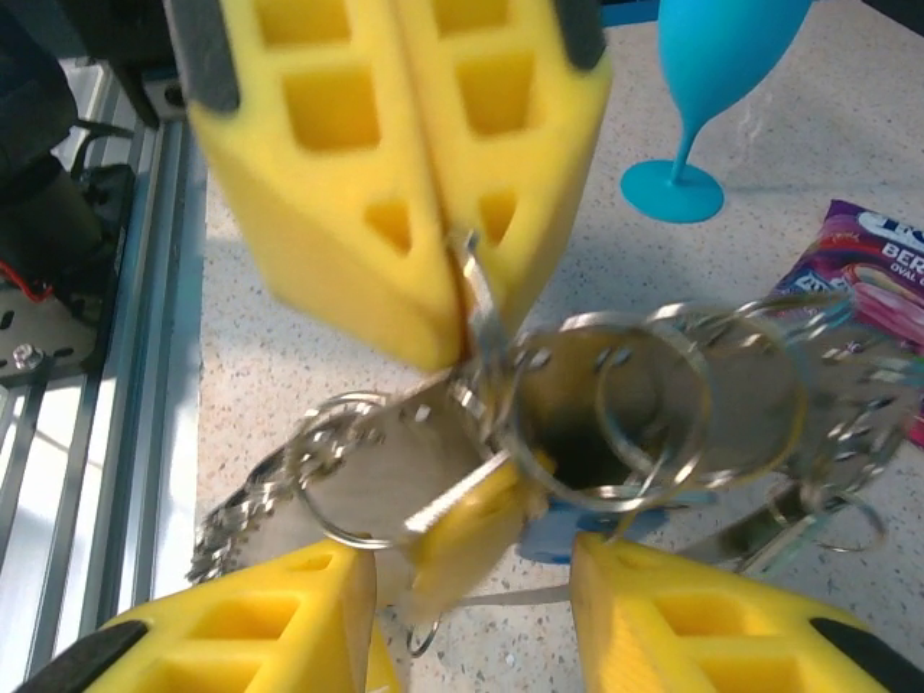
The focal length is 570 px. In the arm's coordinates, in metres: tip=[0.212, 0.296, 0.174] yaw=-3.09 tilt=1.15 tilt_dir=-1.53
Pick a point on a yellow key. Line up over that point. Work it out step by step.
Yellow key: pixel (469, 527)
Spot straight below the gripper: (472, 562)
Error right in the image ≈ -0.001 m
Error up in the image ≈ -0.002 m
Image right, in the arm's axes = (cos(yaw), sin(yaw)) = (cos(-3.09), sin(-3.09)) = (-0.999, -0.052)
Image up, in the arm's axes = (-sin(yaw), cos(yaw)) = (0.052, -0.999)
Move = error right × image right + error up × image up = -0.001 × (-0.999, -0.052) + (-0.002) × (0.052, -0.999) = (0.001, 0.002) m
Target = tip + move = (0.212, 0.296) + (0.001, 0.002) = (0.213, 0.298) m
Distance to move = √(0.001² + 0.002²) = 0.002 m
Lined up to begin with (within 0.02 m)? 0.002 < 0.02, so yes
